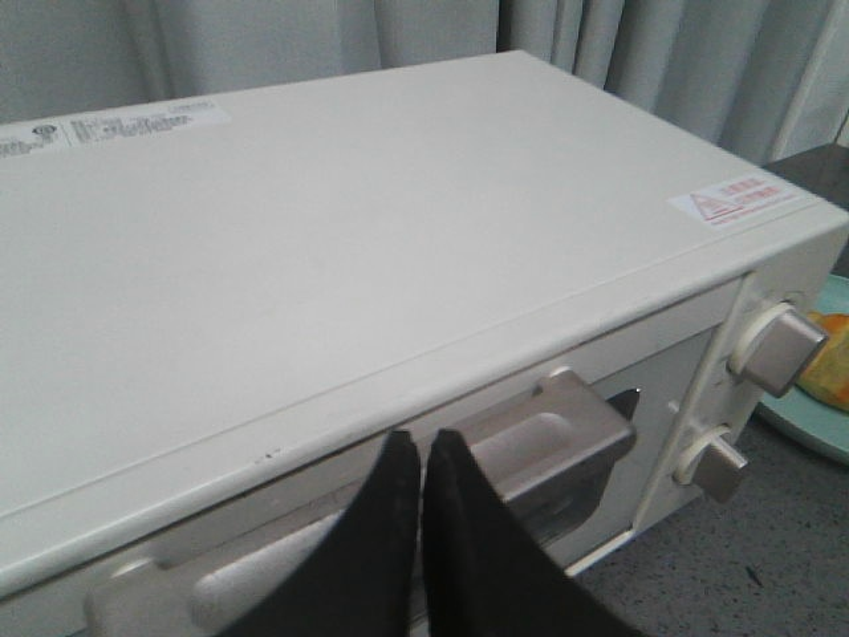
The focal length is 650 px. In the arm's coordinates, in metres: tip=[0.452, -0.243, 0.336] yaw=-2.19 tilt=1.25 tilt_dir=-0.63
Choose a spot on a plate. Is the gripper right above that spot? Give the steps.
Plate: pixel (805, 418)
Spot straight below the gripper: (415, 536)
Offset right in the picture ~ 0.268 m
Offset up in the picture ~ 0.215 m
Picture right, in the arm's axes = (cos(yaw), sin(yaw)) = (cos(-2.19), sin(-2.19)) = (-0.580, -0.814)
Picture up, in the arm's axes = (-sin(yaw), cos(yaw)) = (0.814, -0.580)
Move = offset right * picture right + offset up * picture up = 0.268 * (-0.580, -0.814) + 0.215 * (0.814, -0.580) = (0.020, -0.343) m
Target = tip + move = (0.452, -0.243) + (0.020, -0.343) = (0.472, -0.586) m
Distance to move = sqrt(0.020**2 + (-0.343)**2) = 0.344 m
Lined up (within 0.02 m)? 0.344 >= 0.02, so no
